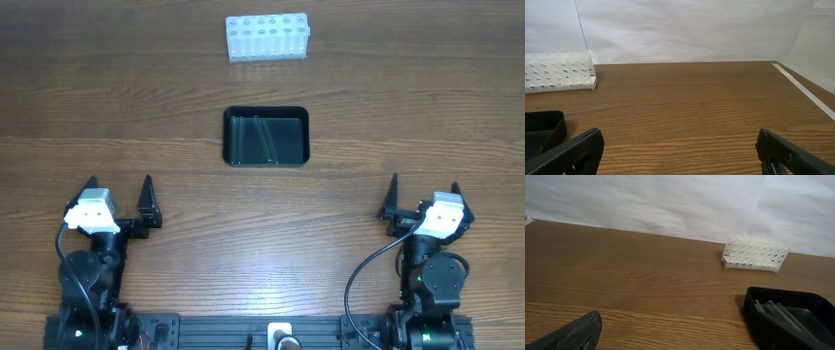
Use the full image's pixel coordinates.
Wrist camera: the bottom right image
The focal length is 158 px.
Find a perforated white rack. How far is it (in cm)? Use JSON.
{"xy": [755, 255], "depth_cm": 46.4}
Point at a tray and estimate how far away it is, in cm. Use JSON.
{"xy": [752, 306], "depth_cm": 30.7}
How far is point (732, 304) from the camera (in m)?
0.355
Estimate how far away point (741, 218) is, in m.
0.592
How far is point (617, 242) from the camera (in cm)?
53.4
